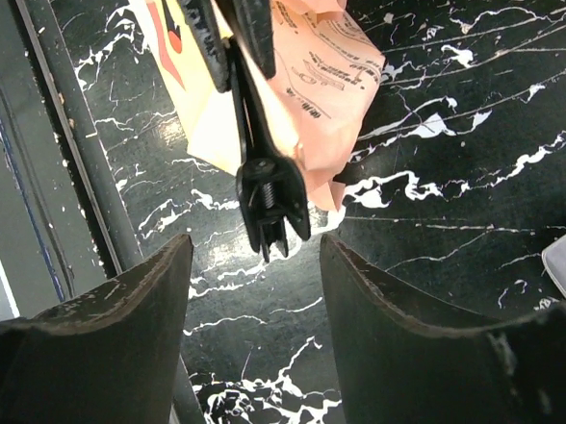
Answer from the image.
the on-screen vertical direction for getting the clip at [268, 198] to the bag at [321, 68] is up
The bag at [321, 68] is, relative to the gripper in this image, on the right.
